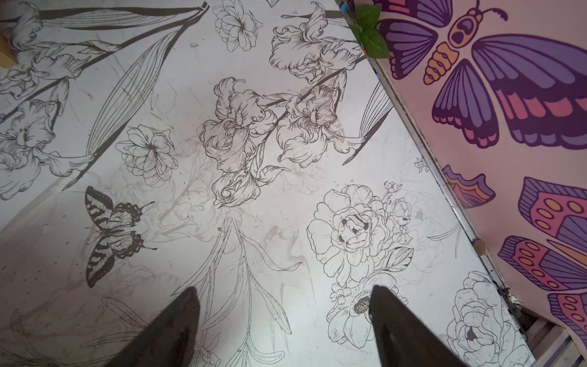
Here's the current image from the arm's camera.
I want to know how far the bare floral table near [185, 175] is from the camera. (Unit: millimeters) 233 mm
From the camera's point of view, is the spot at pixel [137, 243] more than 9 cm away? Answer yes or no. yes
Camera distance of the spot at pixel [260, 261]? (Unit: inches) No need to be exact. 10 in
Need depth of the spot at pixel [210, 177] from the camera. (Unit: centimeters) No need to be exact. 24 cm
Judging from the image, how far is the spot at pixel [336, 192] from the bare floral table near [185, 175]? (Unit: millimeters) 175 mm
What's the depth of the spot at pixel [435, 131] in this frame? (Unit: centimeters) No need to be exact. 33 cm
